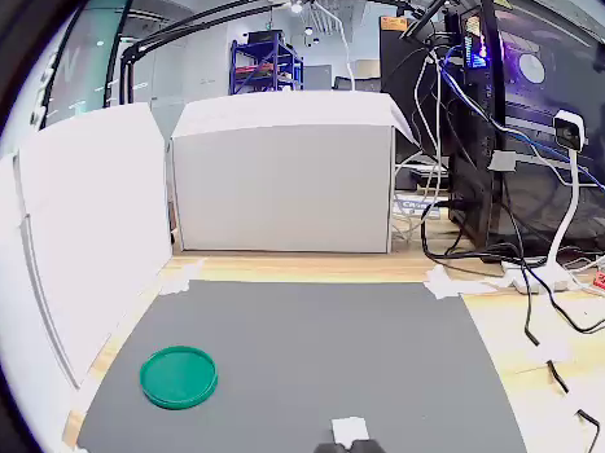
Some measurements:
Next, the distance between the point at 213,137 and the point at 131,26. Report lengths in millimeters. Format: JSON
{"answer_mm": 3338}
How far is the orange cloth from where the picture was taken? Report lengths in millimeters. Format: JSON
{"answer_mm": null}
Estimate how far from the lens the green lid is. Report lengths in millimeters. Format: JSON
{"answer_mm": 292}
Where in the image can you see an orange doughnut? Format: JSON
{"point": null}
